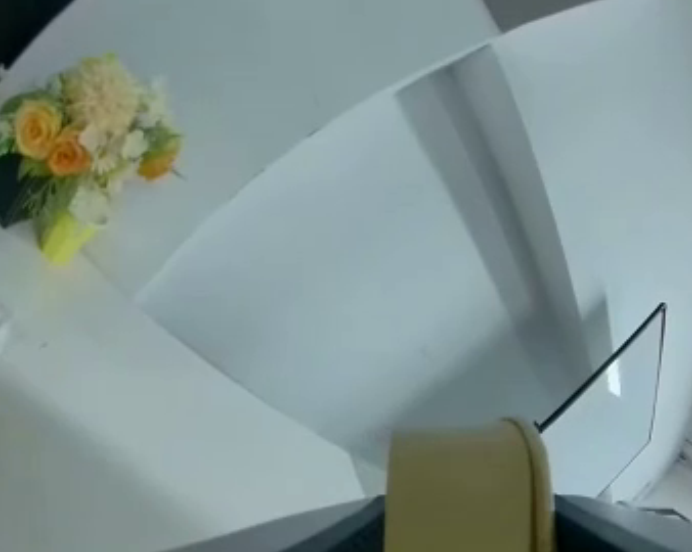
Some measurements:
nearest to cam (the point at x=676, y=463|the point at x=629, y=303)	the point at x=629, y=303
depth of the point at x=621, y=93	54.1 centimetres
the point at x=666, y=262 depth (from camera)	76.2 centimetres
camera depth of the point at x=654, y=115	57.1 centimetres
